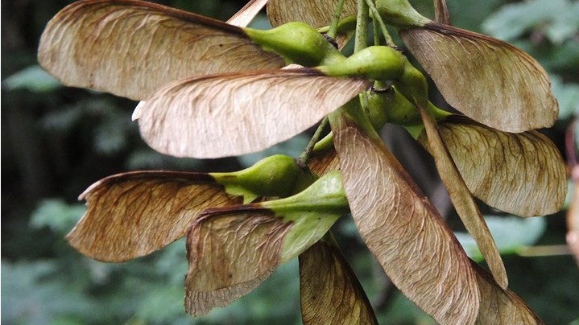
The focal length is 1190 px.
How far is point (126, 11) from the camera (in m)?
0.157
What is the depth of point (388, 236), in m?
0.149
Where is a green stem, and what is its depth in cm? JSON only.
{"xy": [342, 0], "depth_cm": 16.4}
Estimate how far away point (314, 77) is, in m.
0.151
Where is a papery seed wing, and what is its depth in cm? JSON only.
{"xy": [141, 46], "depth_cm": 15.7}
